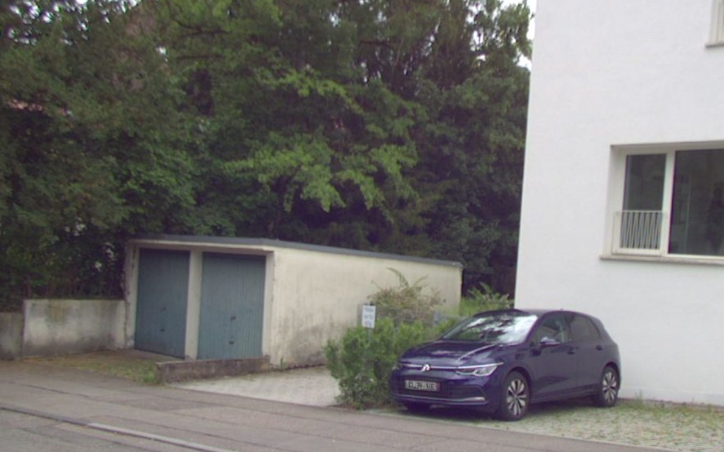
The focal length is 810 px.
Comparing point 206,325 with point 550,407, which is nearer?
point 550,407

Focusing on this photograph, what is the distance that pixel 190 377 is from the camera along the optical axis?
14460 millimetres

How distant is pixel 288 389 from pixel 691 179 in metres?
23.3

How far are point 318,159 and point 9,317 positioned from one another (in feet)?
25.9

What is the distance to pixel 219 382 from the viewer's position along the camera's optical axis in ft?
47.4

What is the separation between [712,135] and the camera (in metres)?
12.8

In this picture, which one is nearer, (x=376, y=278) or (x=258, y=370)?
(x=258, y=370)

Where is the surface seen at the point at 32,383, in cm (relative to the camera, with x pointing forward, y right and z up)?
(1434, -581, -269)

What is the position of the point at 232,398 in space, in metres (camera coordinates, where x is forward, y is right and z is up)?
(12.22, -1.96, -2.54)

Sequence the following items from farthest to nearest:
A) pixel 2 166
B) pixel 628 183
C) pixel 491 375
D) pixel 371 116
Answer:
pixel 371 116 > pixel 2 166 > pixel 628 183 > pixel 491 375

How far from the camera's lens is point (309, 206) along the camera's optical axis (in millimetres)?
22701

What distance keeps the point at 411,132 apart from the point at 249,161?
5.41 m

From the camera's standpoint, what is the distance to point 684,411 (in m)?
11.7

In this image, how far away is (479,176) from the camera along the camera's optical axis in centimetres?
2483

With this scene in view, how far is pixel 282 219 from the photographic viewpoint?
2407 cm

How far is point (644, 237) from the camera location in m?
13.8

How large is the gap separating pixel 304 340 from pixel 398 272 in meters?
2.56

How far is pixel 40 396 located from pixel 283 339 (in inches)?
193

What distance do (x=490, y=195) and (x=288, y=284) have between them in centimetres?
1488

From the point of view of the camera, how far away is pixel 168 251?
736 inches

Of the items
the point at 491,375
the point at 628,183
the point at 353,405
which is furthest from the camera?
the point at 628,183

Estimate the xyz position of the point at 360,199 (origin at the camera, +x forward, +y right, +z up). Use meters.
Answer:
(23.68, -0.05, 0.73)

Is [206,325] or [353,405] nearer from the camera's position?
[353,405]
